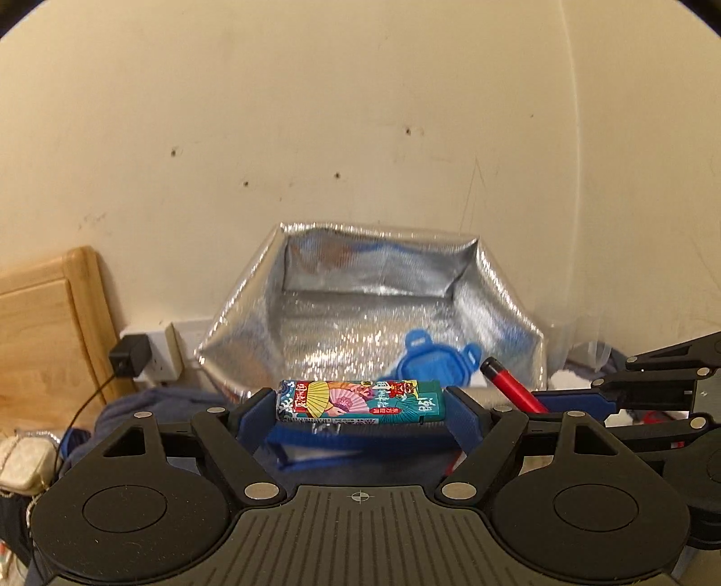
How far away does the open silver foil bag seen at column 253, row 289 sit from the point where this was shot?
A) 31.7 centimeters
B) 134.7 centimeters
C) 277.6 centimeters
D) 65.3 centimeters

A

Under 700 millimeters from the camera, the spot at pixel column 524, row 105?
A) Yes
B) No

A

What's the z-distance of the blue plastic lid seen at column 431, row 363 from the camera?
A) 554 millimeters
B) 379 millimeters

B

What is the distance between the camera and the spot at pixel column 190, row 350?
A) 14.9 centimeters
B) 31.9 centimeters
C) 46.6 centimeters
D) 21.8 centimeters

C

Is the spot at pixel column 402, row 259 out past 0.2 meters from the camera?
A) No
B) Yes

B

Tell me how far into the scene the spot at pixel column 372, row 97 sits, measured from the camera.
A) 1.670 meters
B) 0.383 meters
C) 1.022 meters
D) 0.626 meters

B

